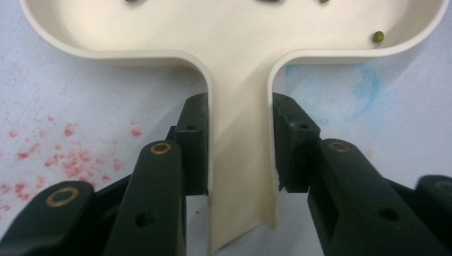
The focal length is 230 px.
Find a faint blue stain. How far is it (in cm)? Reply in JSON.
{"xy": [366, 88], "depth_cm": 11.3}
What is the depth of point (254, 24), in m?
0.10
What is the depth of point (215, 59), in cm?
10.3
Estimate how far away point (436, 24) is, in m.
0.09
